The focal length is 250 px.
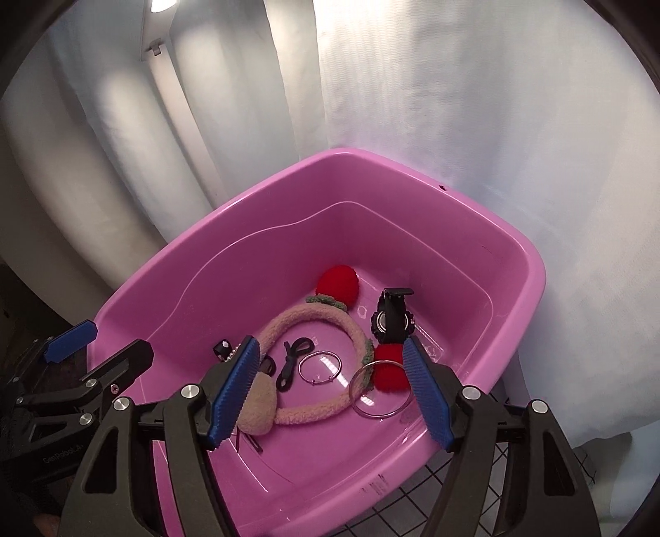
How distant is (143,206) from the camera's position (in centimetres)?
28.3

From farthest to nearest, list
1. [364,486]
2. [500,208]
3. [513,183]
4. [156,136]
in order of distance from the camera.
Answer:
[156,136]
[500,208]
[513,183]
[364,486]

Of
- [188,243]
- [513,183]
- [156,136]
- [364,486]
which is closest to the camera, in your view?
[364,486]

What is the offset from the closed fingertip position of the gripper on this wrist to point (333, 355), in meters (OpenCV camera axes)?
(0.002, 0.057, 0.185)

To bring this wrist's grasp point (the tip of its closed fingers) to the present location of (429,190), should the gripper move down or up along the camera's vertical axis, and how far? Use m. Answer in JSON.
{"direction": "up", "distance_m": 0.117}

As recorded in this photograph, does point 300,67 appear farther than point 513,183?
Yes

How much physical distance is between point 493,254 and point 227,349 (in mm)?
323

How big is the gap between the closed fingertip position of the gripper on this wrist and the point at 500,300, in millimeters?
147

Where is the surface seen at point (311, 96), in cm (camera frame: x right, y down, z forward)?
(-2.3, -21.5, 23.6)

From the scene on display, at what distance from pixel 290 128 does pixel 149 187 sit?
230 mm

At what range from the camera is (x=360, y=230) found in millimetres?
314

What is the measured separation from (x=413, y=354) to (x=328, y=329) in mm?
239

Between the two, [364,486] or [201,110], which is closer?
[364,486]

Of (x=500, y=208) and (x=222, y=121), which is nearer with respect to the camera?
(x=500, y=208)

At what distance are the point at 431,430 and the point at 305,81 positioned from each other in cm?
32.2

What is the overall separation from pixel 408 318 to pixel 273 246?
0.588 feet

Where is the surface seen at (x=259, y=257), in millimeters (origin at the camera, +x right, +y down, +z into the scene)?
(-83, -28, 282)

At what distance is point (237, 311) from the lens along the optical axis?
30.1cm

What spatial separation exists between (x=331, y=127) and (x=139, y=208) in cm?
35.7

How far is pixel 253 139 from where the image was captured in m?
0.325

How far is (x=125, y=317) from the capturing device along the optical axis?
7.78 inches

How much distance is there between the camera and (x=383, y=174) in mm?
232

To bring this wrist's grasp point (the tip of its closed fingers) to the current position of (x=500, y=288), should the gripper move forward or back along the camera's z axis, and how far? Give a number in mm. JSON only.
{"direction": "forward", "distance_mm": 48}

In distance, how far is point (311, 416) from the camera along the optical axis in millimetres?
256

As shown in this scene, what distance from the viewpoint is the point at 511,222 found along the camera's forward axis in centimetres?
18.8

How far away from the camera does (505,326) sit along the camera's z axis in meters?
0.117

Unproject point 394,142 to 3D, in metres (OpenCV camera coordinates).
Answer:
(0.058, -0.128, 0.204)
